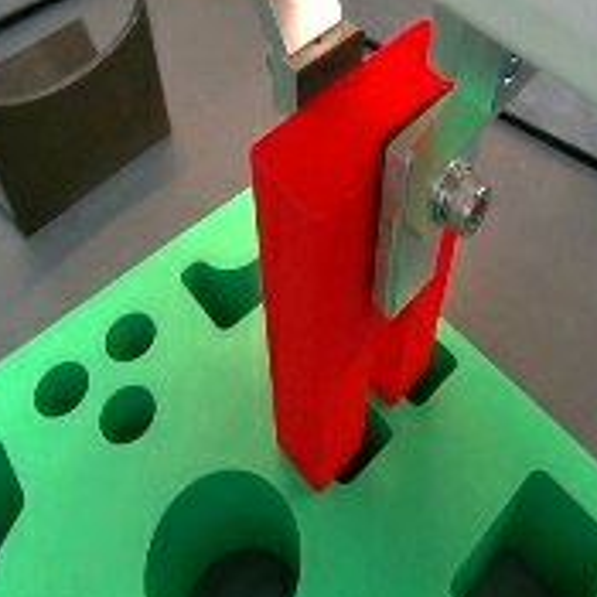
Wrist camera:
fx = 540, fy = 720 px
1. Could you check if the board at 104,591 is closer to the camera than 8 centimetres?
no
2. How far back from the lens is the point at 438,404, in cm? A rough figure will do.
21 centimetres
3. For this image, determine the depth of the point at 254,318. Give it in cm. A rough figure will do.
24 centimetres
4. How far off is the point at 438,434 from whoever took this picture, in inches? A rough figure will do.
8 inches
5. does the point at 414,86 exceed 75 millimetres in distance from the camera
yes
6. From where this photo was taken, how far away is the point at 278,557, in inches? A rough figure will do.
9 inches
